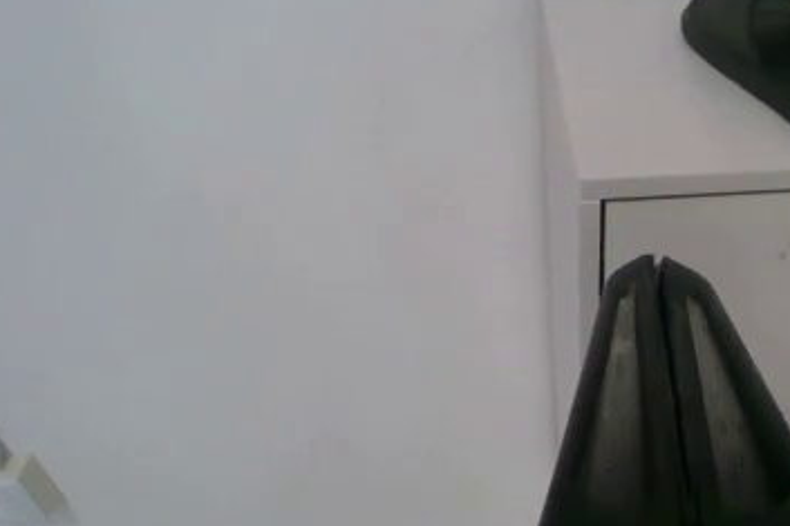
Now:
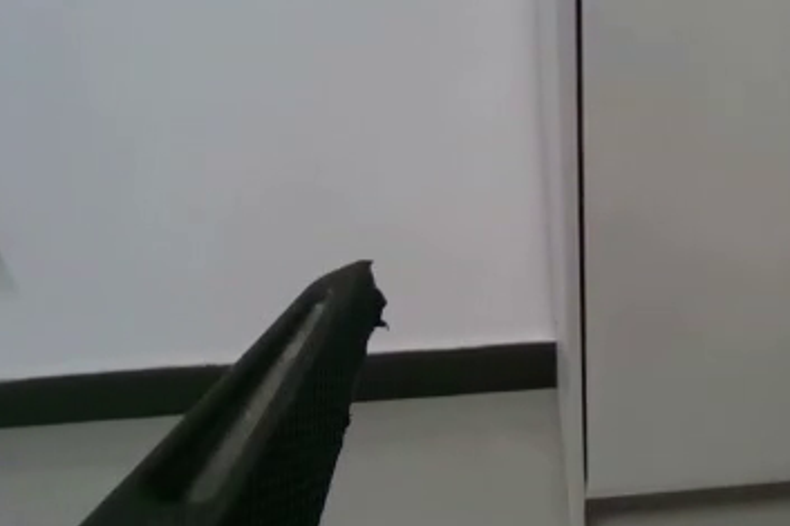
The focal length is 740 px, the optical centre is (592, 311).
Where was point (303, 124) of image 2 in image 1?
[341, 410]
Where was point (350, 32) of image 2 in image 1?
[386, 351]
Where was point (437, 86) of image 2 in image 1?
[460, 382]
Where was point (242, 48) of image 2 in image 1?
[291, 363]
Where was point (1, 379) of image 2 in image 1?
out of view
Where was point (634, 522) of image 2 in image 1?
out of view
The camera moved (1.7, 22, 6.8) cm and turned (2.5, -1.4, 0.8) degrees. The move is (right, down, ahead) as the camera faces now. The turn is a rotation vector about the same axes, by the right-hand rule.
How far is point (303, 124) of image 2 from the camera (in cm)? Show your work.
In image 1: (341, 410)
Lens distortion: small
With the camera's turn undone = (341, 410) rotated by (-2.5, 1.4, -0.8) degrees = (361, 446)
Disparity in y = 446 - 124 = 322 px
Pixels from centre = 446 - 311 = 135 px
Depth = (focal length * move down - pixels from centre * move ahead) / disparity = (740 * 22 - 135 * 6.8) / 322 = (16280 - 918) / 322 = 15362 / 322 = 47.7 cm
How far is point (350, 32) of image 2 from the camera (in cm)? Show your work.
In image 1: (386, 351)
Lens distortion: small
With the camera's turn undone = (386, 351) rotated by (-2.5, 1.4, -0.8) degrees = (405, 386)
Disparity in y = 386 - 32 = 354 px
Pixels from centre = 386 - 311 = 75 px
Depth = (focal length * move down - pixels from centre * move ahead) / disparity = (740 * 22 - 75 * 6.8) / 354 = (16280 - 510) / 354 = 15770 / 354 = 44.5 cm
